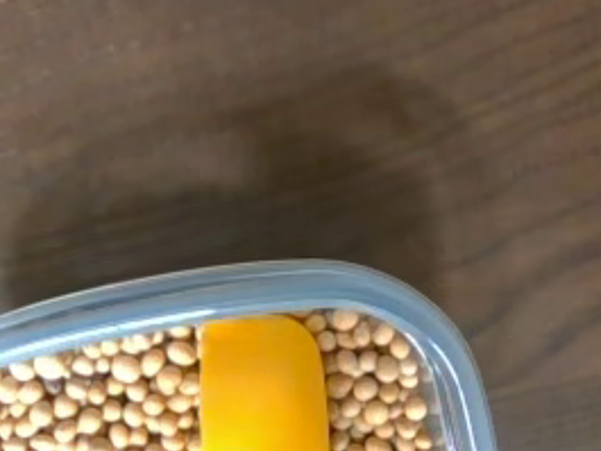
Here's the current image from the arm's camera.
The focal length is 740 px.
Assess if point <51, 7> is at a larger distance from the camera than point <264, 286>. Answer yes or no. Yes.
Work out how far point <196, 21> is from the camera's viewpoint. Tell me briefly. Its depth is about 239 millimetres.
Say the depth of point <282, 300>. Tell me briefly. I'd estimate 182 millimetres.
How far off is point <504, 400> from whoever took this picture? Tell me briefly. 259 millimetres.
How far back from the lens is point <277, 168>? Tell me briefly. 245 millimetres from the camera.
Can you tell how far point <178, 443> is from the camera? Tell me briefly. It's 199 millimetres away.
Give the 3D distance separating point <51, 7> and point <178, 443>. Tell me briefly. approx 143 millimetres
